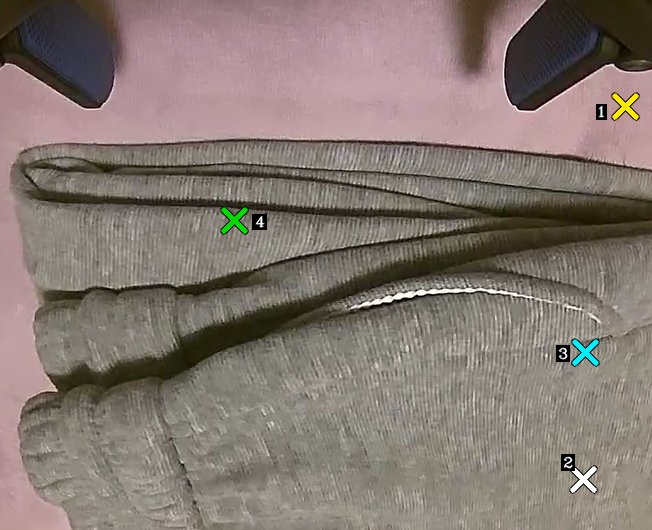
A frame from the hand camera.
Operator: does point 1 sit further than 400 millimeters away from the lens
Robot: no
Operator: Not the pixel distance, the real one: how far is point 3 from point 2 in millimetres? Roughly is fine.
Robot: 57
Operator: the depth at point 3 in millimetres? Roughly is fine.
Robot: 170
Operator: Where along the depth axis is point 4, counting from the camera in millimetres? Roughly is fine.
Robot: 175
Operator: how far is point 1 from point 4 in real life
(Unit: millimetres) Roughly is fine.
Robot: 122
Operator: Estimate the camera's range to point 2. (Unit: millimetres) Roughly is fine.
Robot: 196
